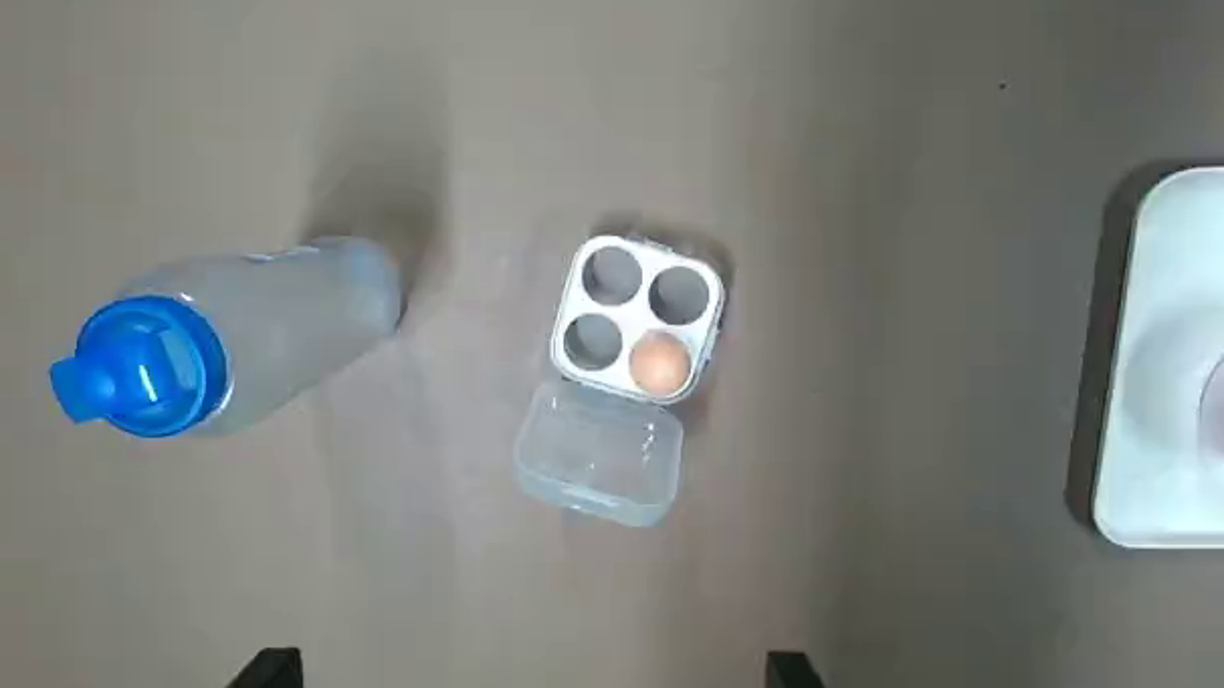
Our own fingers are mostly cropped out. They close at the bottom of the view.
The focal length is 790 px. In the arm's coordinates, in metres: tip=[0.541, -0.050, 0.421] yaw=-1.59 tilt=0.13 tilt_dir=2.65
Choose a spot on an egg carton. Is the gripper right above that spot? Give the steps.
Egg carton: pixel (633, 287)
Going straight down, the gripper lands at: (613, 342)
Offset right in the image ≈ 0.012 m
Offset up in the image ≈ 0.038 m
Image right, in the arm's axes = (cos(yaw), sin(yaw)) = (cos(-1.59), sin(-1.59)) = (-0.019, -1.000)
Image up, in the arm's axes = (-sin(yaw), cos(yaw)) = (1.000, -0.019)
Move = offset right * image right + offset up * image up = 0.012 * (-0.019, -1.000) + 0.038 * (1.000, -0.019) = (0.038, -0.013) m
Goal = tip + move = (0.541, -0.050) + (0.038, -0.013) = (0.579, -0.063) m
Length of the move = sqrt(0.038^2 + (-0.013)^2) = 0.040 m
Lined up (within 0.02 m)? 0.040 >= 0.02, so no
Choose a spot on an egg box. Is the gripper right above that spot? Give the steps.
Egg box: pixel (598, 446)
Going straight down, the gripper lands at: (613, 342)
Offset right in the image ≈ -0.008 m
Offset up in the image ≈ -0.060 m
Image right, in the arm's axes = (cos(yaw), sin(yaw)) = (cos(-1.59), sin(-1.59)) = (-0.019, -1.000)
Image up, in the arm's axes = (-sin(yaw), cos(yaw)) = (1.000, -0.019)
Move = offset right * image right + offset up * image up = -0.008 * (-0.019, -1.000) + (-0.060) * (1.000, -0.019) = (-0.060, 0.009) m
Goal = tip + move = (0.541, -0.050) + (-0.060, 0.009) = (0.481, -0.041) m
Length of the move = sqrt((-0.060)^2 + 0.009^2) = 0.061 m
Lined up (within 0.02 m)? 0.061 >= 0.02, so no
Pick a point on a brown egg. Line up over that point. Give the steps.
Brown egg: pixel (661, 358)
Going straight down, the gripper lands at: (613, 342)
Offset right in the image ≈ 0.032 m
Offset up in the image ≈ -0.005 m
Image right, in the arm's axes = (cos(yaw), sin(yaw)) = (cos(-1.59), sin(-1.59)) = (-0.019, -1.000)
Image up, in the arm's axes = (-sin(yaw), cos(yaw)) = (1.000, -0.019)
Move = offset right * image right + offset up * image up = 0.032 * (-0.019, -1.000) + (-0.005) * (1.000, -0.019) = (-0.006, -0.032) m
Goal = tip + move = (0.541, -0.050) + (-0.006, -0.032) = (0.535, -0.082) m
Length of the move = sqrt((-0.006)^2 + (-0.032)^2) = 0.033 m
Lined up before the move (within 0.02 m)? 0.033 >= 0.02, so no
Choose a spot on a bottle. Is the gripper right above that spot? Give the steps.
Bottle: pixel (207, 341)
Going straight down, the gripper lands at: (613, 342)
Offset right in the image ≈ -0.173 m
Offset up in the image ≈ 0.033 m
Image right, in the arm's axes = (cos(yaw), sin(yaw)) = (cos(-1.59), sin(-1.59)) = (-0.019, -1.000)
Image up, in the arm's axes = (-sin(yaw), cos(yaw)) = (1.000, -0.019)
Move = offset right * image right + offset up * image up = -0.173 * (-0.019, -1.000) + 0.033 * (1.000, -0.019) = (0.036, 0.172) m
Goal = tip + move = (0.541, -0.050) + (0.036, 0.172) = (0.577, 0.122) m
Length of the move = sqrt(0.036^2 + 0.172^2) = 0.176 m
Lined up (within 0.02 m)? 0.176 >= 0.02, so no
